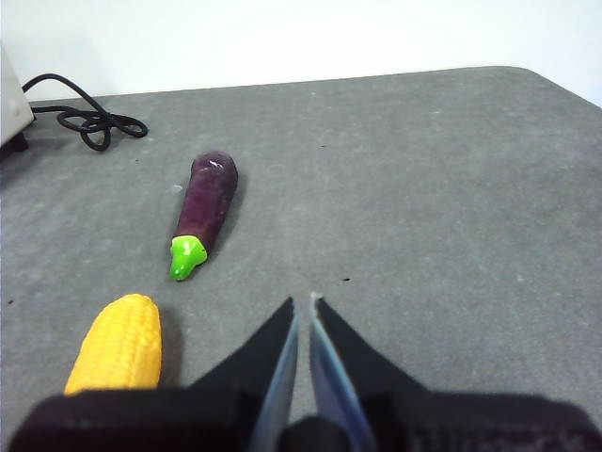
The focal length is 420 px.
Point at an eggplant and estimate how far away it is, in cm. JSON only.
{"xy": [213, 174], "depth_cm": 38.1}
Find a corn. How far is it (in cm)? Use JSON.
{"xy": [119, 353], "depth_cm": 21.7}
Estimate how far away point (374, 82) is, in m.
0.717
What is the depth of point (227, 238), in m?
0.363
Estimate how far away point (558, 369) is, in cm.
24.5
